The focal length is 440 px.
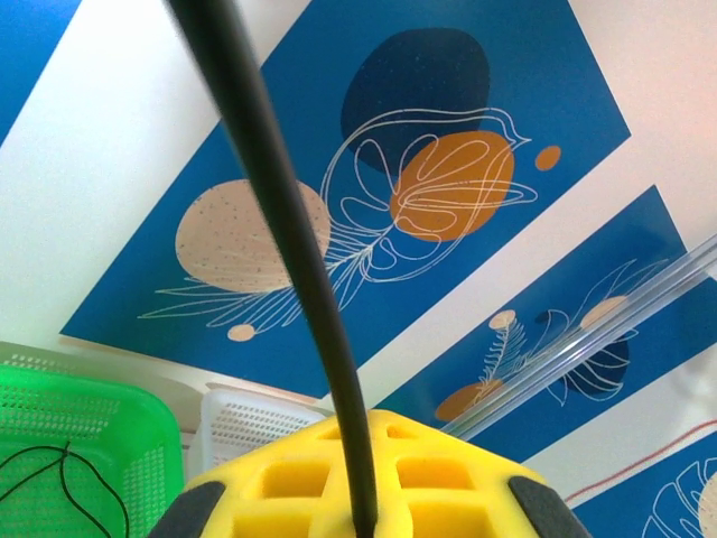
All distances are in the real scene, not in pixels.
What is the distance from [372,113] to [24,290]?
15.75 inches

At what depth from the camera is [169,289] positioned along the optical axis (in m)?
0.507

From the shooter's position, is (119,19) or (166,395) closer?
(119,19)

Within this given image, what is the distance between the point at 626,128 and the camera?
55.3 cm

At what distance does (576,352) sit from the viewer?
0.892 meters

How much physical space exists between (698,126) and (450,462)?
0.720 meters

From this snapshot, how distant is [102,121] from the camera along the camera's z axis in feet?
1.197

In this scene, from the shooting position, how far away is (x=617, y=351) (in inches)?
33.85

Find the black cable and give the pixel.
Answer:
(287, 202)

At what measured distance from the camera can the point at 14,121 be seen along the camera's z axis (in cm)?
34.5

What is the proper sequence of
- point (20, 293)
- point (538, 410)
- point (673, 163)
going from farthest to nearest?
point (538, 410) > point (673, 163) > point (20, 293)

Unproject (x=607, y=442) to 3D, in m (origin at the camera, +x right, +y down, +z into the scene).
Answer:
(0.464, 0.324, 0.815)

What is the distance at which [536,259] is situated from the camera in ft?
2.234

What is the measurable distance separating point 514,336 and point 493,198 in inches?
14.00

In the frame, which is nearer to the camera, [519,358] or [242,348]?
[242,348]

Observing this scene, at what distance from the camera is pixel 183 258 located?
1.584 feet

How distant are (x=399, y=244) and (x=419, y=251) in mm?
37

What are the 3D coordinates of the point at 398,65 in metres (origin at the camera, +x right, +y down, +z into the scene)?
(0.037, -0.190, 0.410)
